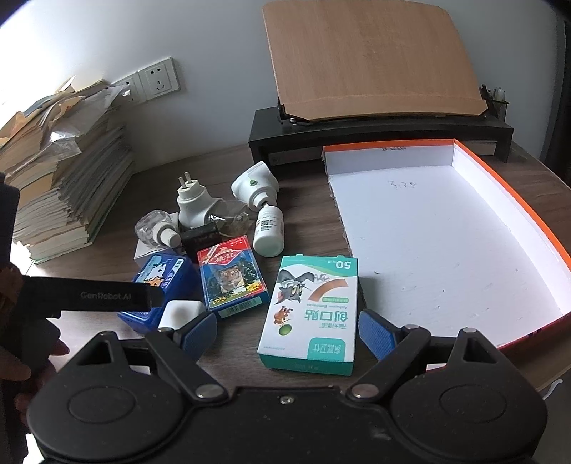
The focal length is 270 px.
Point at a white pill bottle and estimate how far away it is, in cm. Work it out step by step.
Pixel: (269, 228)
Endpoints: (254, 229), (284, 233)
Span in the image = sqrt((284 - 254)^2 + (233 - 229)^2) = 30 px
Physical span: about 3.2 cm
Depth = focal length * physical span / span in the image = 270 * 3.2 / 30 = 28.8 cm
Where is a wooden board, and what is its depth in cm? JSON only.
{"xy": [371, 60], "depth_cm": 35.0}
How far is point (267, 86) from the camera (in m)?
0.485
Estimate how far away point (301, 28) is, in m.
0.344
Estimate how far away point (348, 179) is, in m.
0.378
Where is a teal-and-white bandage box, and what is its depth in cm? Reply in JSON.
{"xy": [310, 314], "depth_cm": 20.0}
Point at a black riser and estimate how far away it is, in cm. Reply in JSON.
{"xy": [357, 125], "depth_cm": 35.2}
